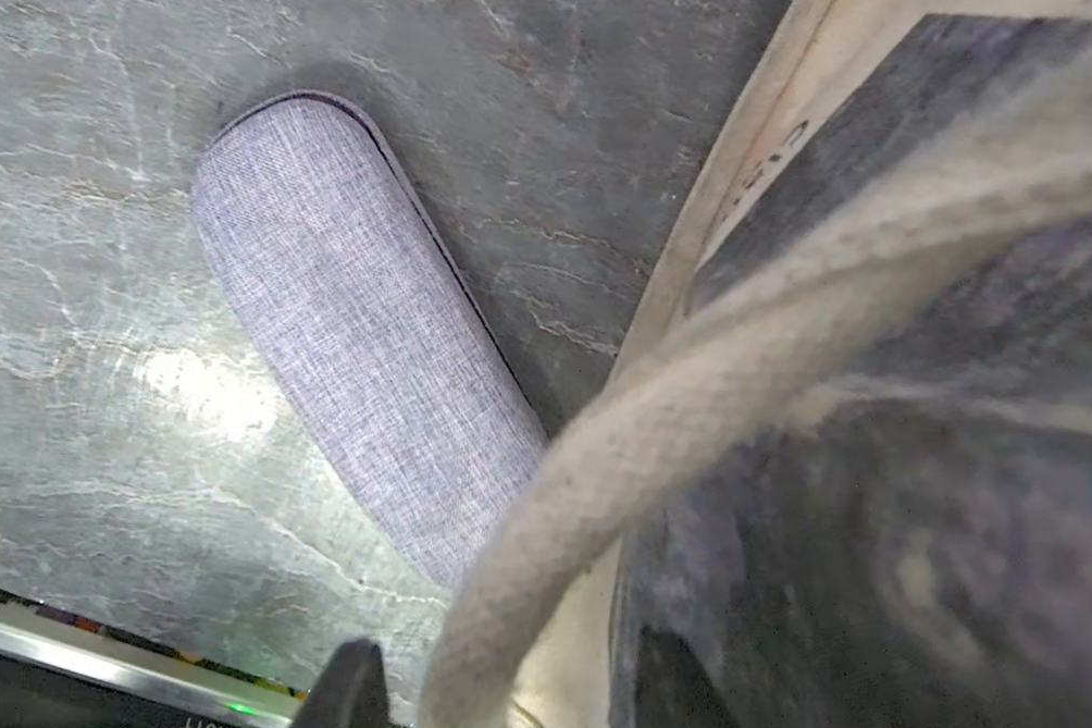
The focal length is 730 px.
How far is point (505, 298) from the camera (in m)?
0.258
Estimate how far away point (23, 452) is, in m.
0.239
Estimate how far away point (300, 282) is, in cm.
21.6
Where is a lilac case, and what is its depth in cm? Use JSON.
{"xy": [356, 325], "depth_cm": 22.0}
